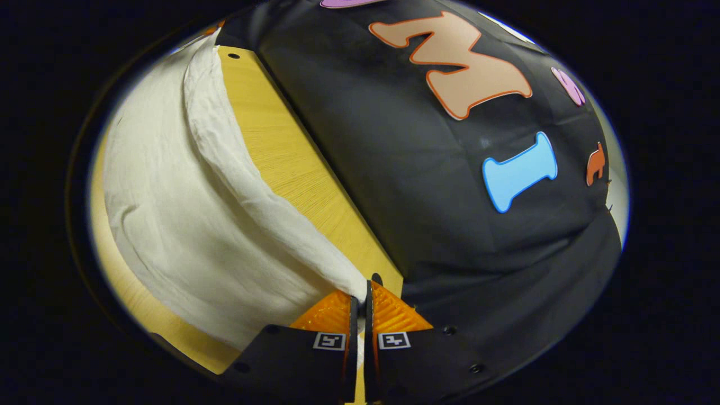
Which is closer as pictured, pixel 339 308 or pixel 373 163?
pixel 339 308

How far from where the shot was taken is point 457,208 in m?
0.406

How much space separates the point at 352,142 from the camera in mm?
420

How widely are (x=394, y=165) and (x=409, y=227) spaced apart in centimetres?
19.1

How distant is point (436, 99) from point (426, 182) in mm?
231

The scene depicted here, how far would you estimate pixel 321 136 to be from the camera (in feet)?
1.453

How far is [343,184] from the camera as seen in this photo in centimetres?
48.8

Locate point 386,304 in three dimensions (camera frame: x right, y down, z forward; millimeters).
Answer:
(16, 68, 96)

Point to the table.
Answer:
(281,152)

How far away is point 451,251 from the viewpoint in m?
0.469

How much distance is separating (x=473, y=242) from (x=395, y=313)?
0.463 metres

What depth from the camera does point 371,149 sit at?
41.4 centimetres

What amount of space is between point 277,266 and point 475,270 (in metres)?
0.617

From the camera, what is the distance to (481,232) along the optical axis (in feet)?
1.362

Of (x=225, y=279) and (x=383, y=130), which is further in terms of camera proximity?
(x=383, y=130)

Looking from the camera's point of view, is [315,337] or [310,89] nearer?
[315,337]

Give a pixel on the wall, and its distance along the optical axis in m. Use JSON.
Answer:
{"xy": [405, 185], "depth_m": 0.426}

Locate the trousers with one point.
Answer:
(180, 208)

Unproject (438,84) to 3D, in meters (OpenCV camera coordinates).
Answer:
(0.178, -0.320, 0.296)

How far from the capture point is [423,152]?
38.0 cm
